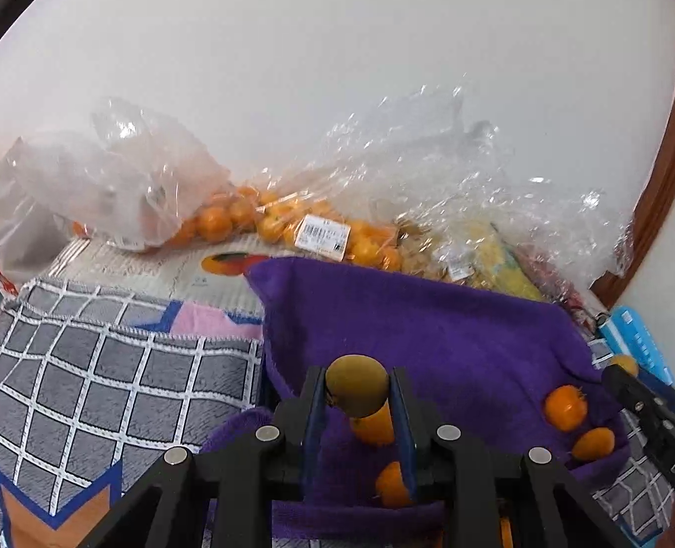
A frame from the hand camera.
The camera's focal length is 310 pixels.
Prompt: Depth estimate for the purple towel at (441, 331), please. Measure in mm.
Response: 277 mm.

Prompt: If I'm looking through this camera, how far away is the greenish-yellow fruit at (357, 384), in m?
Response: 0.106 m.

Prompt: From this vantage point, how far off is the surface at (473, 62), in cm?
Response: 29.5 cm.

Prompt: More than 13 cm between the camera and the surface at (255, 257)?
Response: Yes.

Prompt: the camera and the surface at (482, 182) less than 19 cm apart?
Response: No.

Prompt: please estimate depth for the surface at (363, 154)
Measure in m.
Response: 0.315 m.

